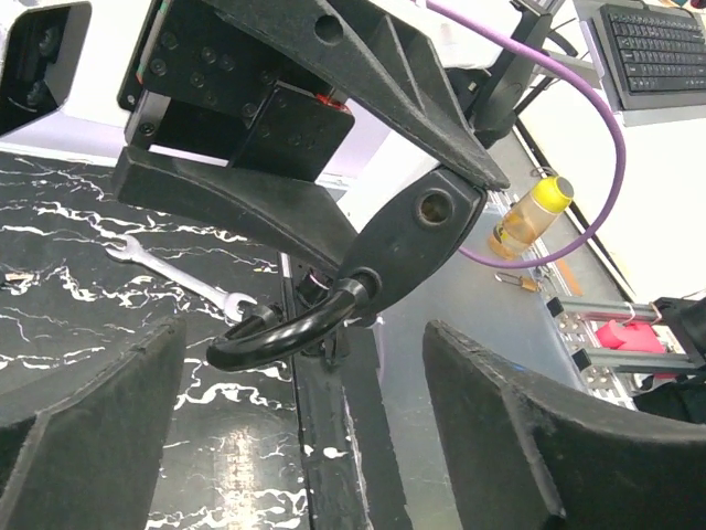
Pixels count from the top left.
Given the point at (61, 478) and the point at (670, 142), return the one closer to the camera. the point at (61, 478)
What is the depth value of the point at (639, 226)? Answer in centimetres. about 251.3 centimeters
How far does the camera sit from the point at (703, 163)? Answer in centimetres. about 226.3 centimeters
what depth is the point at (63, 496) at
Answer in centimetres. about 7.2 centimeters
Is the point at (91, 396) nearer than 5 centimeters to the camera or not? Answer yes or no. no
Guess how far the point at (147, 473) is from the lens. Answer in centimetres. about 11.1 centimeters
